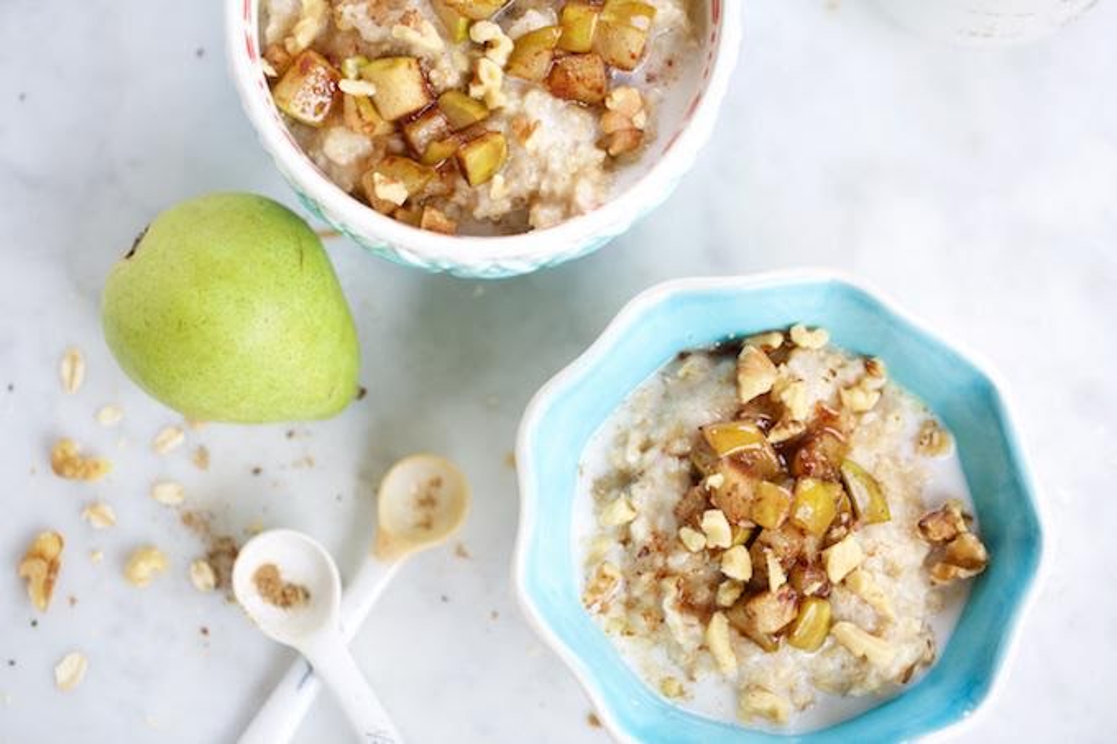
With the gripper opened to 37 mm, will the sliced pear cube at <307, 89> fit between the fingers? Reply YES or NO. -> YES.
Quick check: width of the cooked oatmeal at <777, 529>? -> 123 mm.
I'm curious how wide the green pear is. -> 70 mm.
